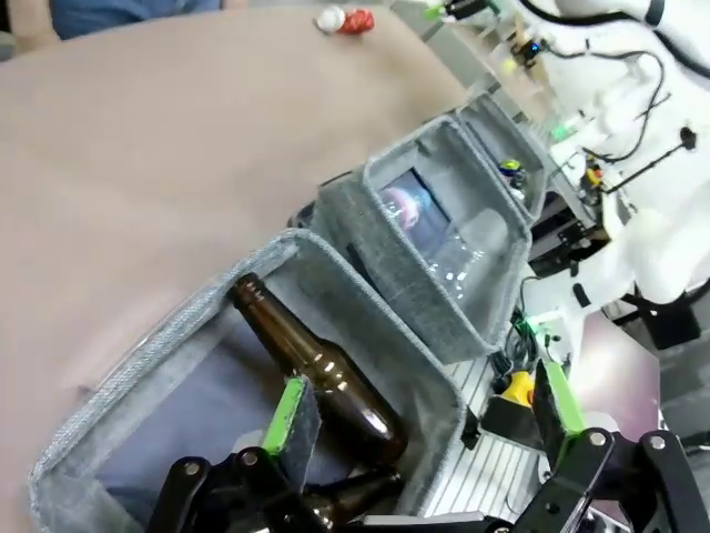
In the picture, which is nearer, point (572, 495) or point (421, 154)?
point (572, 495)

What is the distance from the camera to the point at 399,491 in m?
0.310

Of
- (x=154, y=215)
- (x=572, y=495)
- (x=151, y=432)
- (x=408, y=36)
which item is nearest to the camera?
(x=572, y=495)

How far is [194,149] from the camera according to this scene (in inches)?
14.91

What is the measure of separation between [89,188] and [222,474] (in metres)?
0.310

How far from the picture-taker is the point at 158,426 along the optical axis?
0.253 m

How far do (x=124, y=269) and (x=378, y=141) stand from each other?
40.9 cm

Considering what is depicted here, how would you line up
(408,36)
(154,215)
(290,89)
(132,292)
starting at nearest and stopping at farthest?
(132,292) → (154,215) → (290,89) → (408,36)

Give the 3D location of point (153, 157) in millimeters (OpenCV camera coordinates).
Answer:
(-196, -112, 346)

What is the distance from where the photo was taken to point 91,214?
0.945ft

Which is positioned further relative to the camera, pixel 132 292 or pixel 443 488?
pixel 443 488

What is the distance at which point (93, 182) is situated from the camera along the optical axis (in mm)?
298

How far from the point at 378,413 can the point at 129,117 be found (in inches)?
14.56

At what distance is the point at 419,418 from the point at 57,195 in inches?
15.19

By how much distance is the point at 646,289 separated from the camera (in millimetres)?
642

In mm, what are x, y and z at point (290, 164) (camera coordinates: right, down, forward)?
(-76, -124, 449)

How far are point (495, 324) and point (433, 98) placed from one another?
1.779ft

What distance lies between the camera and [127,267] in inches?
11.53

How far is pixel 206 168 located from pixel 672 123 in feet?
7.797

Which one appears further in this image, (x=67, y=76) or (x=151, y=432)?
(x=67, y=76)

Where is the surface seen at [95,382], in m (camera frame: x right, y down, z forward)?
(-0.190, 0.080, 0.244)

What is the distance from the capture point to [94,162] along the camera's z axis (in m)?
0.305

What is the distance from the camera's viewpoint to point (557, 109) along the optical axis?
1927mm
